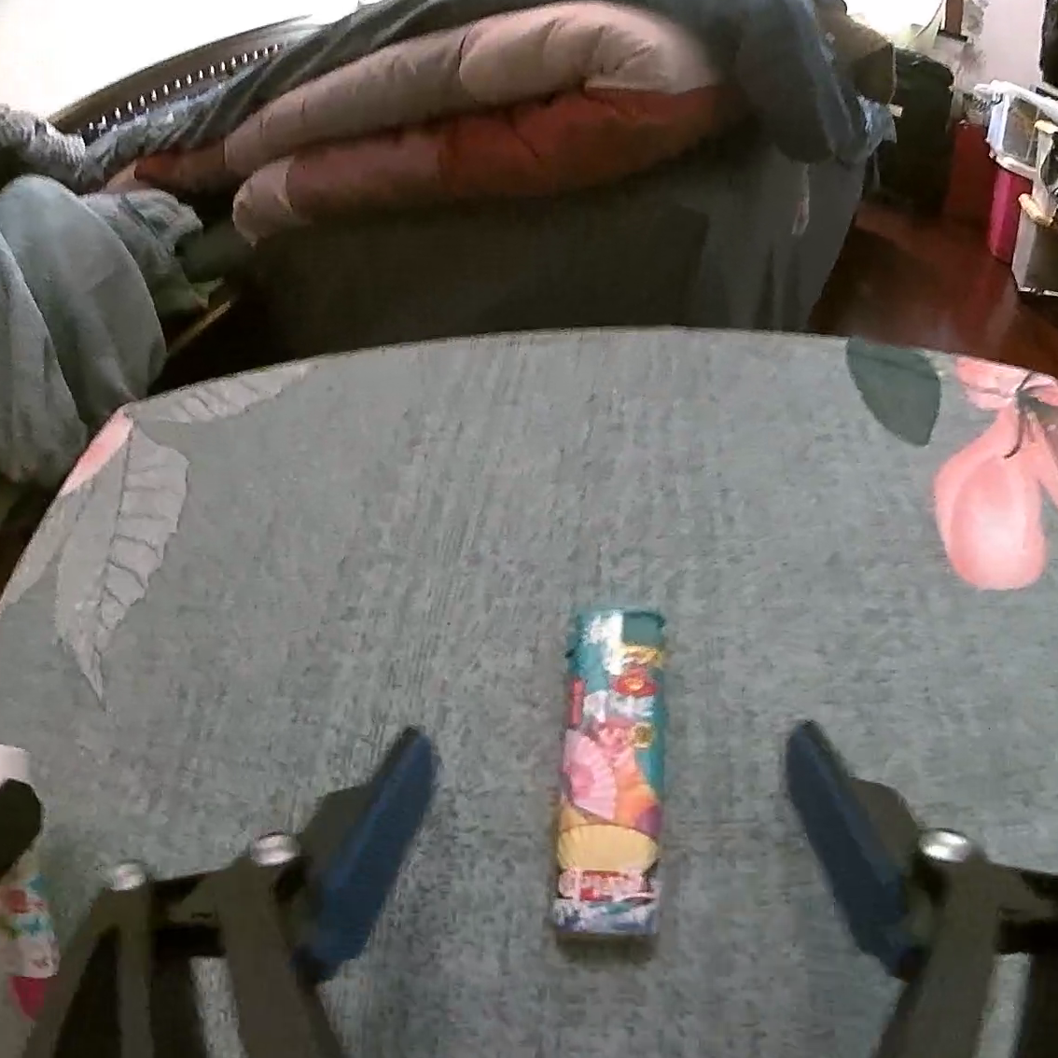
**Which has the larger depth value, the colourful wrapped pack near (614, 784) or the table near (472, 522)?**
the table

**Measure the width of the colourful wrapped pack near (614, 784) from the image.**
about 0.9 inches

